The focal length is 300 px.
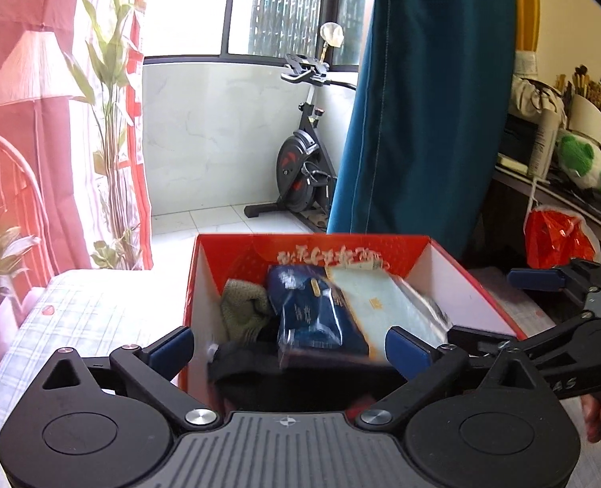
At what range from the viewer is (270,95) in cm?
184.5

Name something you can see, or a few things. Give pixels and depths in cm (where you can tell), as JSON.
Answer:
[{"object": "exercise bike", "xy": [301, 161], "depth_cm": 163.3}, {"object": "red cardboard box", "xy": [468, 293], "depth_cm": 30.6}, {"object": "red plastic bag", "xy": [552, 241]}, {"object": "dark blue plastic packet", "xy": [313, 309], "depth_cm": 24.6}, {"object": "checked bed", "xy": [94, 309], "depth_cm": 35.3}, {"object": "teal curtain", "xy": [425, 110], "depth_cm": 42.0}]

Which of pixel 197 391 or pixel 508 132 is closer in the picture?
pixel 197 391

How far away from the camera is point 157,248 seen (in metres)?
1.496

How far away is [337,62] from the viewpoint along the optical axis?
1.887m

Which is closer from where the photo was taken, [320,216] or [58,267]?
[58,267]

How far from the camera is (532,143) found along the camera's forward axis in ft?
1.544

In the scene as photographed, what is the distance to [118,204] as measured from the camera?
67.8 centimetres

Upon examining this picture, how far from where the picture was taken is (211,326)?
261 mm

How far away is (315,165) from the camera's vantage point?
1.564 meters

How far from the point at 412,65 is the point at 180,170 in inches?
68.28

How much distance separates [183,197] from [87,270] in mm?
1560

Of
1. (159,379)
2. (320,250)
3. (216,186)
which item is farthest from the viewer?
(216,186)

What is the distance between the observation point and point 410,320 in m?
0.274

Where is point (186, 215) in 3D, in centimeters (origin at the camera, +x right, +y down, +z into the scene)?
(-75.9, -19.9, 189.4)

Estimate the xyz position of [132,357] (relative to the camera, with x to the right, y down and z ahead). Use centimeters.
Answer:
(-5.4, 3.6, 8.0)

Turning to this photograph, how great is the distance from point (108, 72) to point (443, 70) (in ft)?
2.279

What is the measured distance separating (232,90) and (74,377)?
199.3 centimetres
